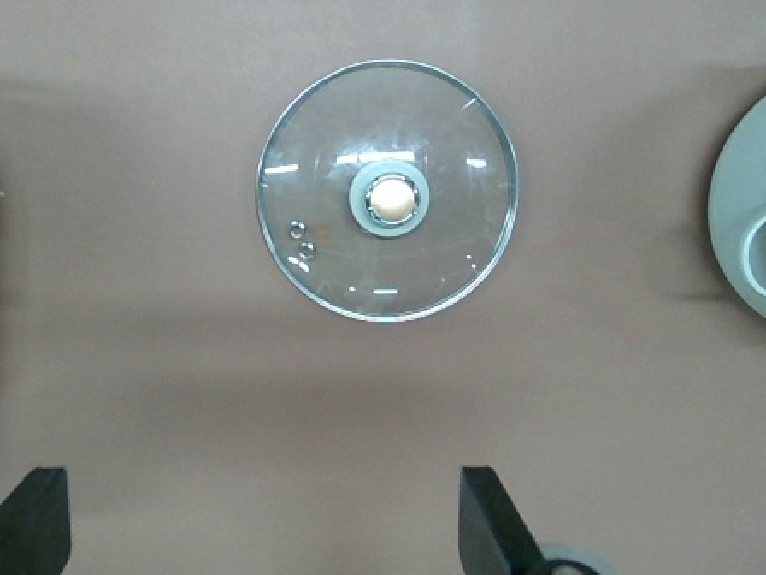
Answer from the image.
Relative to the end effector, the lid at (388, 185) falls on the right.
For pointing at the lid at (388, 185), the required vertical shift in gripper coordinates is up.
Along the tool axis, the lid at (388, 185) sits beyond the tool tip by 16.0 inches.
